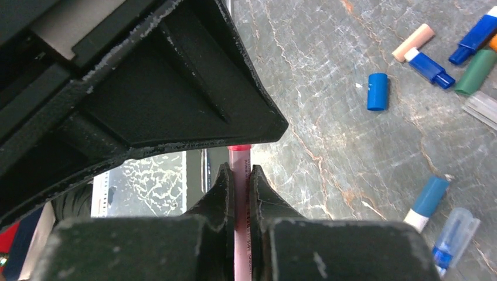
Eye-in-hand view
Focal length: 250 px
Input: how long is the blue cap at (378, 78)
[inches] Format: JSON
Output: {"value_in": 1.3}
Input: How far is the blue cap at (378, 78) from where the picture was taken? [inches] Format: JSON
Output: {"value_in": 8.5}
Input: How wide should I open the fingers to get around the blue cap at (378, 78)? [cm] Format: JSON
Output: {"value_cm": 1.6}
